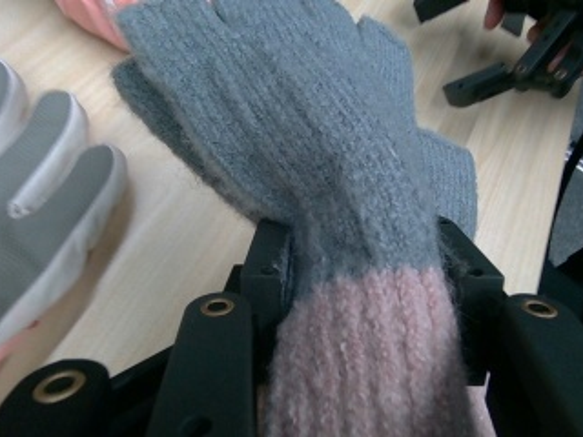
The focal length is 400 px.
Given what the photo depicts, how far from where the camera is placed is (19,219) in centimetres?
17.7

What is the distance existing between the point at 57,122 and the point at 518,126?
1.051 feet

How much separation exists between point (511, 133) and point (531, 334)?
0.293m

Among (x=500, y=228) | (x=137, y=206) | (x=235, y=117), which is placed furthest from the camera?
(x=500, y=228)

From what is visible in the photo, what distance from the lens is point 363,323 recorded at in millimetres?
72

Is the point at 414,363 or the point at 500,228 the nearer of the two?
the point at 414,363

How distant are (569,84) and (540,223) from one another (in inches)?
3.94

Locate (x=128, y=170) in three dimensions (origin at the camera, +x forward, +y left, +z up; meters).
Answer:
(0.225, 0.089, 0.027)

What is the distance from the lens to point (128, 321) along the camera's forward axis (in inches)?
7.69

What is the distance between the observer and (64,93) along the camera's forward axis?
8.00 inches

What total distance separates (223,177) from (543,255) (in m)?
0.263

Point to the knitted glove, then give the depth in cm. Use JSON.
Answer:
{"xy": [334, 137], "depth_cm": 8.5}

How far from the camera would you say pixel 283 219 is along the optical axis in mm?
94

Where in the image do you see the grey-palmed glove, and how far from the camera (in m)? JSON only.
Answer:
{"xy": [6, 208], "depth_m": 0.177}

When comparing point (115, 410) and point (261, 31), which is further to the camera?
point (261, 31)

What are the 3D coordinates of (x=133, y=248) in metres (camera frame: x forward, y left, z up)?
(0.209, 0.080, -0.015)

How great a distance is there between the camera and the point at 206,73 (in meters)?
0.093

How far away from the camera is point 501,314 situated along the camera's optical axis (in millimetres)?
69

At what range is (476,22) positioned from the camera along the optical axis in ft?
1.139
